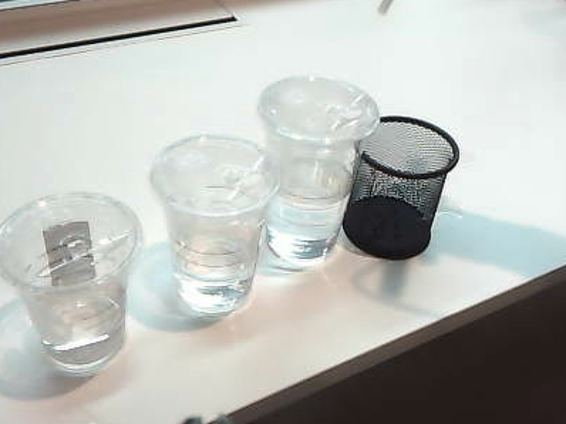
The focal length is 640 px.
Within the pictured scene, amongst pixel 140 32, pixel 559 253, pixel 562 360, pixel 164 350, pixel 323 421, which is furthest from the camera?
pixel 562 360

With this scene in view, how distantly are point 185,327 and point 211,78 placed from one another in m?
0.393

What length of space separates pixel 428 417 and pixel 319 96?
98.8cm

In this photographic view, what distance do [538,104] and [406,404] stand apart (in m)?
0.741

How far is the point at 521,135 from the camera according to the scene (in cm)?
76.7

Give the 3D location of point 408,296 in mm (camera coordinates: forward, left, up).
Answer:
(560, -108, -72)

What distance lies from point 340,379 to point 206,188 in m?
0.186

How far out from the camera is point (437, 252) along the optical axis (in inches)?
23.82

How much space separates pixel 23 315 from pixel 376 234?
0.993 feet

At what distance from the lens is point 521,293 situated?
590 millimetres

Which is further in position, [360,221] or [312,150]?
[360,221]

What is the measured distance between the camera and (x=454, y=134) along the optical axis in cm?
75.7

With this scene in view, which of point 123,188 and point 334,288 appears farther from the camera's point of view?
point 123,188

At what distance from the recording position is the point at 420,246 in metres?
0.597

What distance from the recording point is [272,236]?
0.565 meters

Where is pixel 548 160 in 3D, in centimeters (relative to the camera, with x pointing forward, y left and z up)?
(73.5, -29.9, 5.9)

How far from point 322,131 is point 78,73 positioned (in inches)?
17.18

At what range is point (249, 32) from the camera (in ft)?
3.000

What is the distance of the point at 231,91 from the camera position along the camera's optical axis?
78.9cm

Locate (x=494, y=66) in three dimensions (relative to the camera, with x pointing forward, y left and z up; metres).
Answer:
(0.896, -0.292, 0.202)

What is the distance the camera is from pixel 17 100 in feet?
2.408

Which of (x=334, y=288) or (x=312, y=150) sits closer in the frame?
(x=312, y=150)

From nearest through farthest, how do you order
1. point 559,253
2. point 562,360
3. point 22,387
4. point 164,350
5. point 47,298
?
point 47,298 → point 22,387 → point 164,350 → point 559,253 → point 562,360
